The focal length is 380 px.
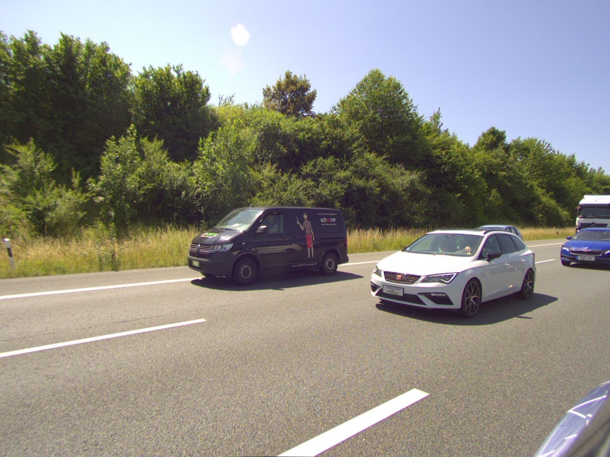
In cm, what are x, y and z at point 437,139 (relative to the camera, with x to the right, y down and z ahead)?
(1291, -841, 3820)

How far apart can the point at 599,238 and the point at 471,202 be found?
81.0 ft

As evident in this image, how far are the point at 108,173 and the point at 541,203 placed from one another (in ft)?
179

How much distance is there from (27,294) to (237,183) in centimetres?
1151

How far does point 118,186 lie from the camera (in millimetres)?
16665

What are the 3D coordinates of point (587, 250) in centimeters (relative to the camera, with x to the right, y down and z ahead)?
(1019, 75, 1453)

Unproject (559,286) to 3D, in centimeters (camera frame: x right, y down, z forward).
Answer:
(629, 138, 992)

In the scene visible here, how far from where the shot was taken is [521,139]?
218ft

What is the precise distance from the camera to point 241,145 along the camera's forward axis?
19067mm

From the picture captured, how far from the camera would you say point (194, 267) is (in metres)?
9.25

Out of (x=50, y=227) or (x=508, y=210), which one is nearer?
(x=50, y=227)

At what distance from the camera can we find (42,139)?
19636 millimetres

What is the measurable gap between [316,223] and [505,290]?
193 inches

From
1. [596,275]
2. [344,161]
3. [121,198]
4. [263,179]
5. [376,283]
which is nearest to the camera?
[376,283]

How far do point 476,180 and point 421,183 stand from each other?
890 cm

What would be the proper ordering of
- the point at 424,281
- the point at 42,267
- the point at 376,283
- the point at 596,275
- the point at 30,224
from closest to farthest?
the point at 424,281
the point at 376,283
the point at 42,267
the point at 596,275
the point at 30,224

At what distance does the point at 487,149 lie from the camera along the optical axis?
57075mm

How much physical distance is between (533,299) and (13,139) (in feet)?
72.4

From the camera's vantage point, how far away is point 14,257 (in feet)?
34.3

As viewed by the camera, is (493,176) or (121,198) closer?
(121,198)

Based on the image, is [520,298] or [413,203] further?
[413,203]

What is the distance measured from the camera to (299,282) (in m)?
9.63

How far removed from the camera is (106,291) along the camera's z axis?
25.5ft
